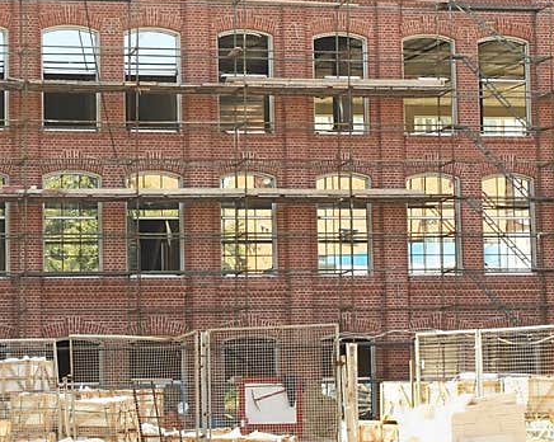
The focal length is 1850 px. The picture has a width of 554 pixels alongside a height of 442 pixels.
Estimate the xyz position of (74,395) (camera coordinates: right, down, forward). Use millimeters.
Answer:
(-3190, 2750, 29060)

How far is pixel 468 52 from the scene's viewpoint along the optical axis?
4378cm

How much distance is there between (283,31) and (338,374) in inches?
562

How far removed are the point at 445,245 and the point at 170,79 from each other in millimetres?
7456

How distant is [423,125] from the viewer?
43604 mm

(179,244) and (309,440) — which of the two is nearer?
(309,440)

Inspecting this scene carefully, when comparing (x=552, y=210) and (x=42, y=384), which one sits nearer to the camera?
(x=42, y=384)

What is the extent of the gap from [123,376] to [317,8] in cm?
1009

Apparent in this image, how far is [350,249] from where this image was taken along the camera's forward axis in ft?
139

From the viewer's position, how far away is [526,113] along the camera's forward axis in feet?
145

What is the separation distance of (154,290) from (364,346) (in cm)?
501

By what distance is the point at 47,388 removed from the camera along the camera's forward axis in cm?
3042

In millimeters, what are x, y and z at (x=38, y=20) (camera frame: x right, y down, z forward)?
(-5346, -4491, 41190)

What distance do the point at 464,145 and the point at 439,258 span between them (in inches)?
108

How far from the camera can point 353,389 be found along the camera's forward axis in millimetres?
29858

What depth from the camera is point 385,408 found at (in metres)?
32.7

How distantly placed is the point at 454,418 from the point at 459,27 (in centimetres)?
2080

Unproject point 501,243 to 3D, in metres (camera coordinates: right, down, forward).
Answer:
(5.25, 0.52, 43.47)

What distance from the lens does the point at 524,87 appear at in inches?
1739

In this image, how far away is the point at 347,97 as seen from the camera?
42614mm

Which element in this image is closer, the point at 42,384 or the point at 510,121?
the point at 42,384
